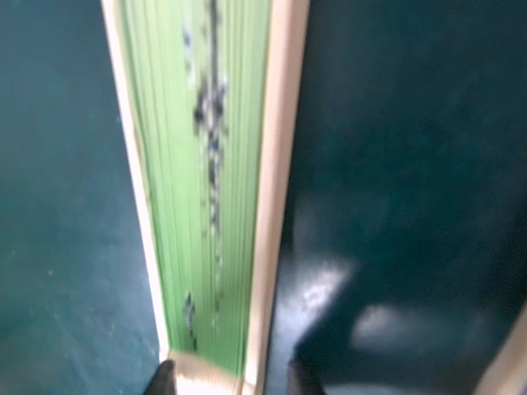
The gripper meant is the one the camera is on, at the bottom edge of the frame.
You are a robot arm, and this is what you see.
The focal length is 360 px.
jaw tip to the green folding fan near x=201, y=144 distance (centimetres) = 6.3
